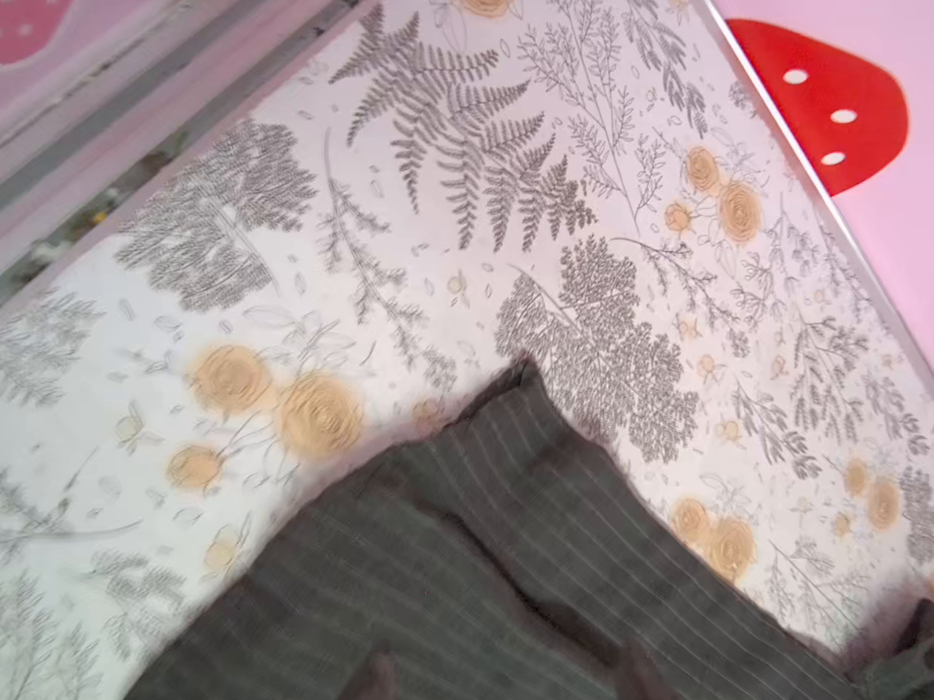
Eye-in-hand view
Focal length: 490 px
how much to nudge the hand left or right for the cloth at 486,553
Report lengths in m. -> 0.010 m to the left
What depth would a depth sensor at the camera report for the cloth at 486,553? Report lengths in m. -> ~0.258 m
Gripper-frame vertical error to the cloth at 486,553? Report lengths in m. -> 0.102 m down
